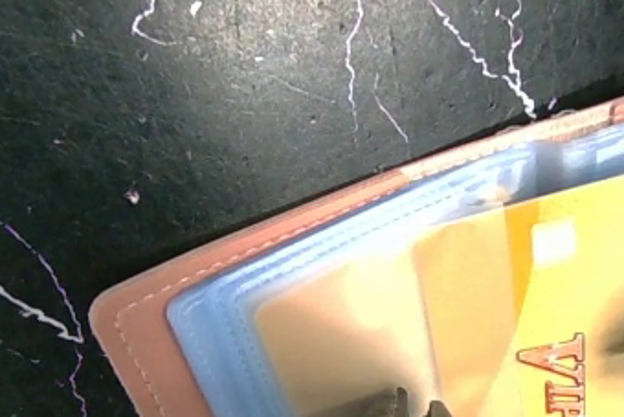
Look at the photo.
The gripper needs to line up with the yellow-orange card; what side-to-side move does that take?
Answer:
right by 3 cm
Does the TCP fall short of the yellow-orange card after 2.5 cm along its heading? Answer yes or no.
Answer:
no
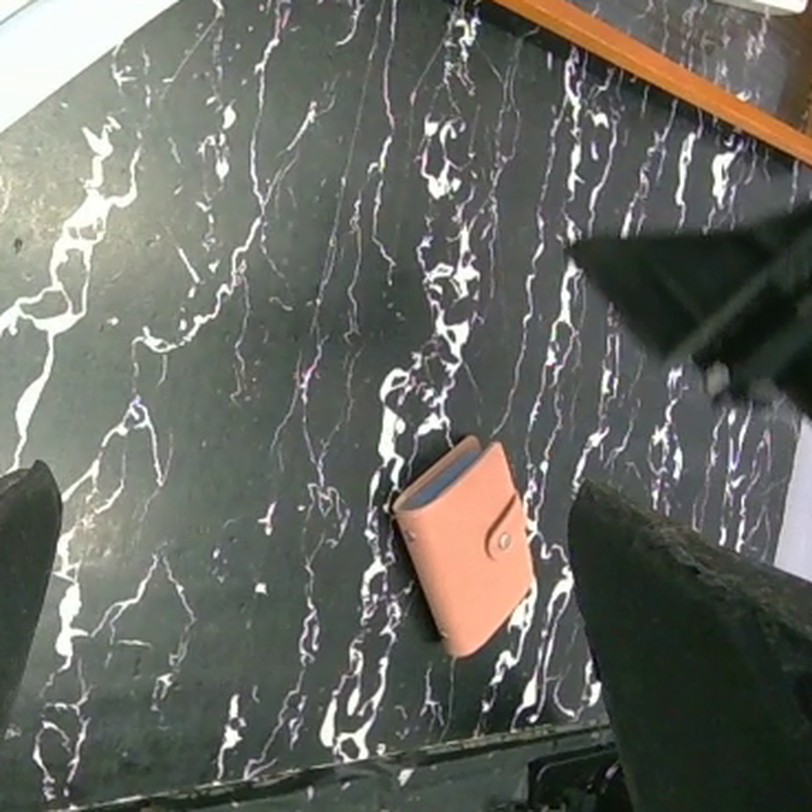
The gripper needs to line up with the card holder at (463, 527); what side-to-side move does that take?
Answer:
right by 8 cm
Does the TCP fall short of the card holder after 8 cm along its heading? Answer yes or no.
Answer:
yes
